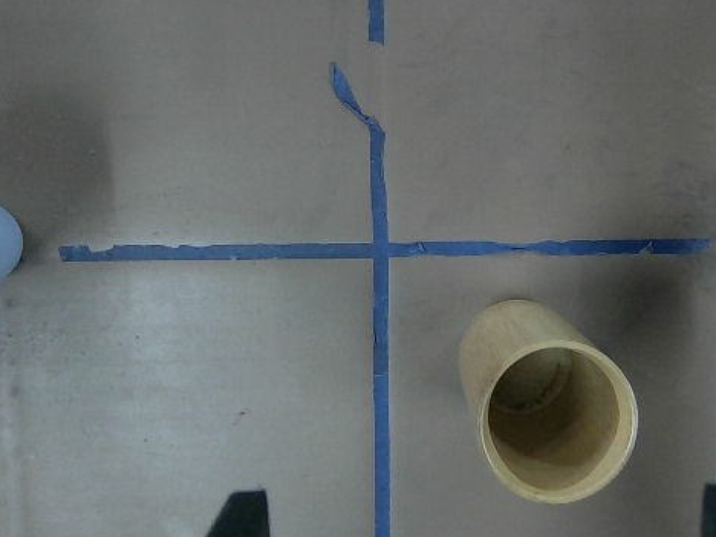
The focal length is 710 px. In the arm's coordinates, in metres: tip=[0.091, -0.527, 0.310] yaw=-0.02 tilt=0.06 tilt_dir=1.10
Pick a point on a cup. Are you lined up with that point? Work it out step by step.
Cup: pixel (553, 404)
Spot straight below the gripper: (437, 316)
Offset right in the picture ≈ 0.073 m
Offset up in the picture ≈ -0.057 m
Picture right, in the arm's axes = (cos(yaw), sin(yaw)) = (cos(-0.02), sin(-0.02)) = (1.000, -0.020)
Picture up, in the arm's axes = (-sin(yaw), cos(yaw)) = (0.020, 1.000)
Move = offset right × picture right + offset up × picture up = 0.073 × (1.000, -0.020) + (-0.057) × (0.020, 1.000) = (0.072, -0.058) m
Goal = tip + move = (0.091, -0.527) + (0.072, -0.058) = (0.163, -0.585) m
Length of the move = √(0.072² + (-0.058)²) = 0.092 m
Lined up (within 0.02 m)? 0.092 ≥ 0.02, so no
